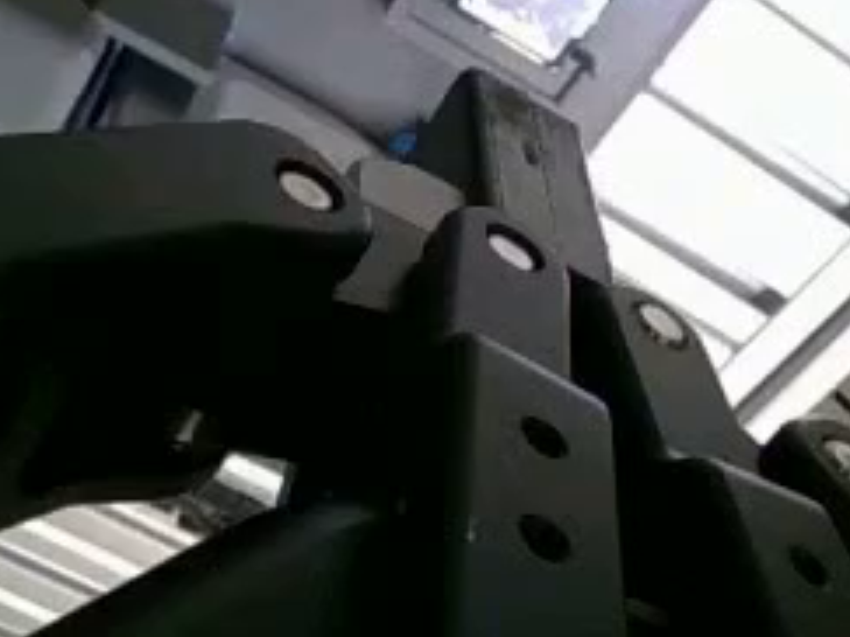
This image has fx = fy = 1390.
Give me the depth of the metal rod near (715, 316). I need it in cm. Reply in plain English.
Measured from the camera, the metal rod near (715, 316) is 43.5 cm away.

